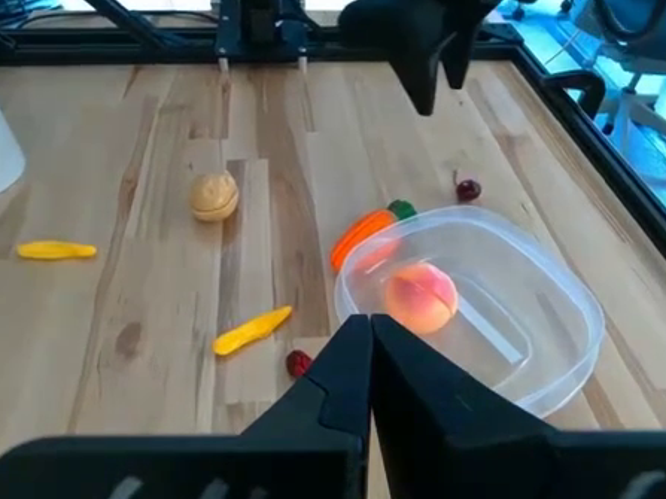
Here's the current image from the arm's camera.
Give the depth of the surface at 413,495 relative to the camera. Reply in plain English.
Answer: Roughly 7.1 cm.
How far does the camera sit from the surface at 163,253? Reply in plain English.
Answer: 41.6 cm.
What is the distance between the camera and the surface at 549,32? Reply in plain English.
Answer: Roughly 292.6 cm from the viewpoint.
I want the one farther from the camera, the surface at 397,164 or the surface at 297,23. Reply in plain English.
Answer: The surface at 297,23 is farther.
What distance is the surface at 364,191 from the camera at? Reply in plain English.
Answer: The depth is 49.0 cm.
